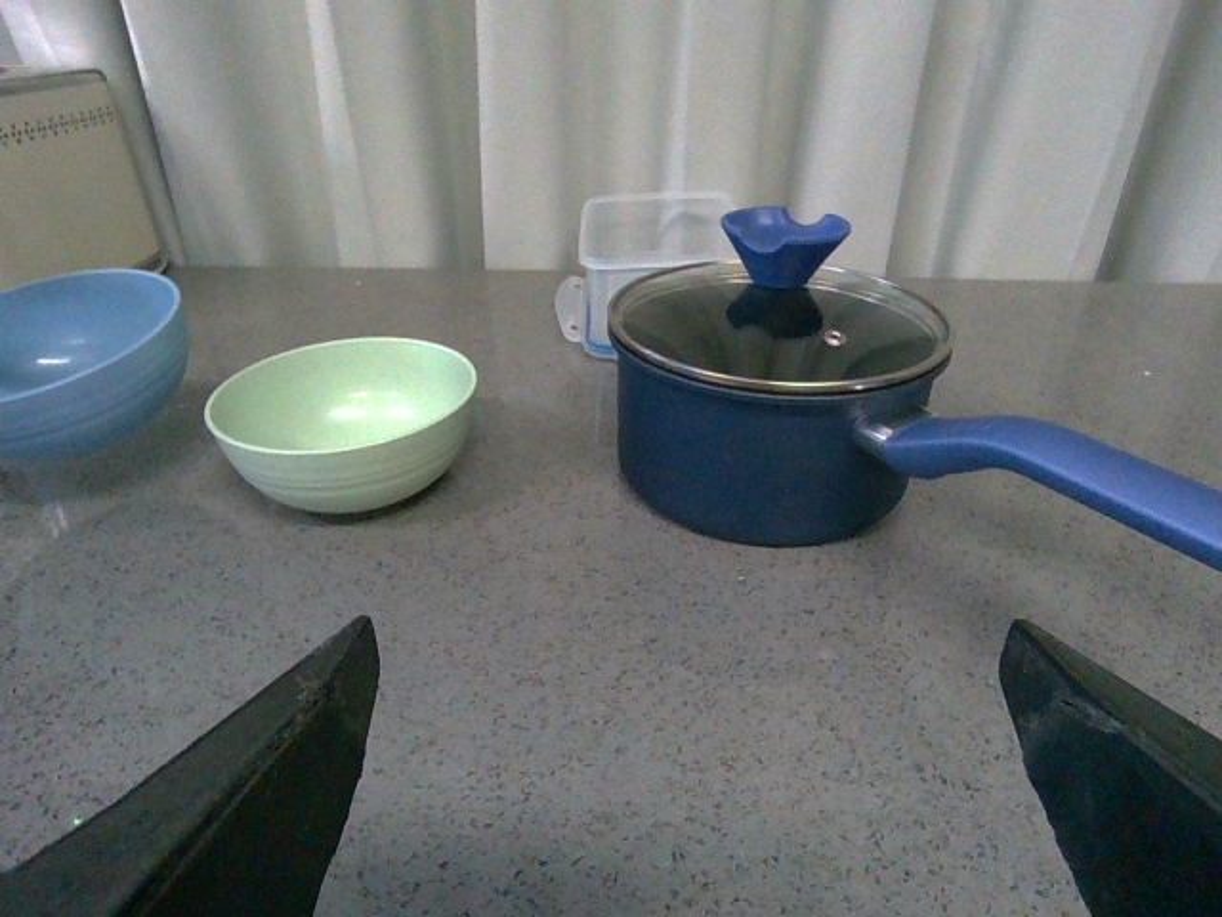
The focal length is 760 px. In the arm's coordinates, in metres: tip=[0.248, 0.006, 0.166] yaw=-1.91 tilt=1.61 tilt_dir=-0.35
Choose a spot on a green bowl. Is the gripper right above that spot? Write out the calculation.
Green bowl: pixel (350, 425)
Spot straight below the gripper: below the image
Offset right in the image ≈ -0.164 m
Offset up in the image ≈ 0.326 m
Image right, in the arm's axes = (cos(yaw), sin(yaw)) = (cos(-1.91), sin(-1.91)) = (-0.333, -0.943)
Image up, in the arm's axes = (-sin(yaw), cos(yaw)) = (0.943, -0.333)
Move = offset right × image right + offset up × image up = -0.164 × (-0.333, -0.943) + 0.326 × (0.943, -0.333) = (0.362, 0.046) m
New position = tip + move = (0.248, 0.006) + (0.362, 0.046) = (0.610, 0.052) m
Distance to move = √(0.362² + 0.046²) = 0.365 m
Lined up (within 0.02 m)? 0.365 ≥ 0.02, so no
